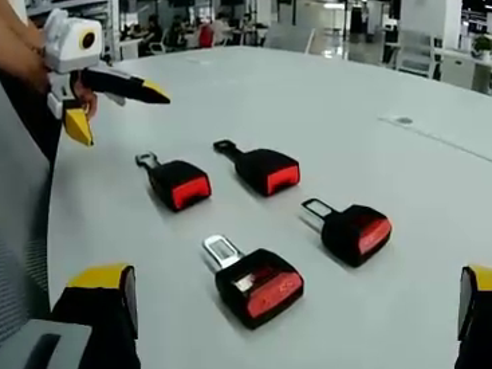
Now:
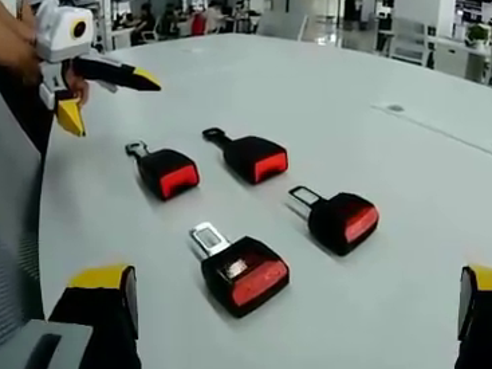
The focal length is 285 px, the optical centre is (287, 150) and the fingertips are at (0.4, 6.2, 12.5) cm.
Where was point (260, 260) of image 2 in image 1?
[275, 272]
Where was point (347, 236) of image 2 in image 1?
[361, 248]
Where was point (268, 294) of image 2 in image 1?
[283, 306]
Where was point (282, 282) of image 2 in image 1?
[296, 294]
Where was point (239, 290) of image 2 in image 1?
[254, 302]
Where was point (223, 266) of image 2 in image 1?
[237, 278]
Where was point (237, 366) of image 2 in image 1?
out of view
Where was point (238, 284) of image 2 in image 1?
[253, 296]
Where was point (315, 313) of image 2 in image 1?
[329, 324]
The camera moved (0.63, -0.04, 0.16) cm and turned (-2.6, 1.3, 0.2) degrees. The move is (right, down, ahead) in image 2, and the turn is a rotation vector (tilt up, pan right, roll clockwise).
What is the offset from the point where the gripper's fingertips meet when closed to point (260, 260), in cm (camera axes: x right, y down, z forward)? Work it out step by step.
Same point in image 1: (275, 272)
Lens distortion: small
With the camera's turn undone = (275, 272) rotated by (2.6, -1.3, -0.2) degrees = (269, 257)
Disparity in x = 269 - 260 = 9 px, too small to triangulate
Depth by eye: about 18.7 cm
Right of the camera: about -1.9 cm
Down from the camera: about 7.7 cm
From the fingertips = (right, down, depth) - fingertips = (-1.9, 7.7, 18.7) - (0.4, 6.2, 12.5) = (-2.3, 1.5, 6.2) cm
Would the fingertips close on that exact spot? no
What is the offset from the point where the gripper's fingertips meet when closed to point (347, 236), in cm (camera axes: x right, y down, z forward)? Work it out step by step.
Same point in image 1: (361, 248)
Lens distortion: small
With the camera's turn undone = (361, 248) rotated by (2.6, -1.3, -0.2) degrees = (353, 233)
Disparity in x = 353 - 347 = 6 px, too small to triangulate
Depth by eye: about 22.4 cm
Right of the camera: about 5.0 cm
Down from the camera: about 7.1 cm
From the fingertips = (right, down, depth) - fingertips = (5.0, 7.1, 22.4) - (0.4, 6.2, 12.5) = (4.6, 0.9, 9.9) cm
Would the fingertips close on that exact spot? no
